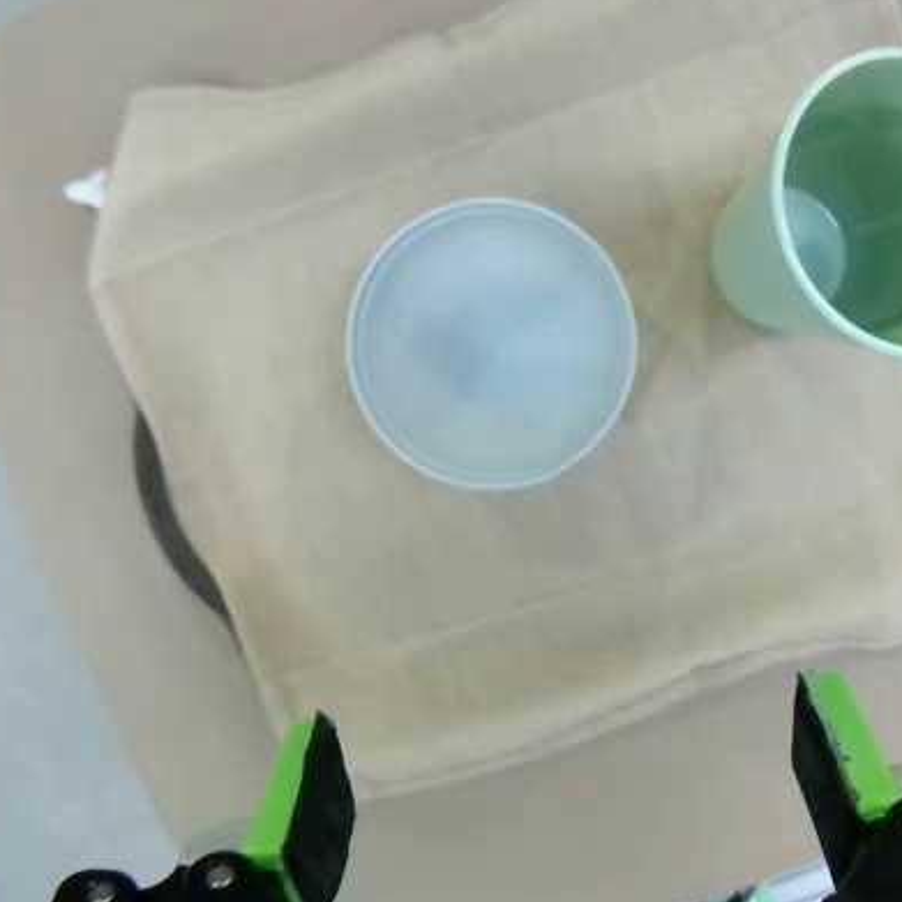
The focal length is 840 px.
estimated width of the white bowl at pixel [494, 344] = 12 cm
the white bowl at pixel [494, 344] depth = 35 cm
